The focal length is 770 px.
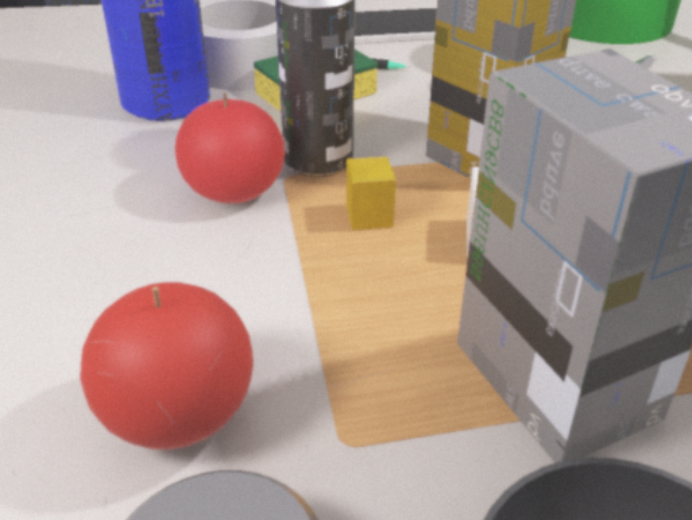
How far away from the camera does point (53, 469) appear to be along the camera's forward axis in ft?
1.208

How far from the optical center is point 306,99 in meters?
0.522

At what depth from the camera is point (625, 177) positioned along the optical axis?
0.877 ft

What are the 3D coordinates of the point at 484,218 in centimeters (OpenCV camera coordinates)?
(6.7, -2.0, 36.4)

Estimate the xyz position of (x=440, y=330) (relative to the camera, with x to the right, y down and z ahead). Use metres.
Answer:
(0.054, 0.040, 0.439)

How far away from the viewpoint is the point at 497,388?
399 mm

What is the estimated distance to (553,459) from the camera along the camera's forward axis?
0.366 m

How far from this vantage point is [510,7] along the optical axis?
47.1cm

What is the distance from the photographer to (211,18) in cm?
71.8

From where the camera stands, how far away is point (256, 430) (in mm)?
385

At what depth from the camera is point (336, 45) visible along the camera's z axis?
1.645ft

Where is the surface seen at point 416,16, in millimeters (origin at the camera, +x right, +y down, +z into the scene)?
(74, -258, 801)
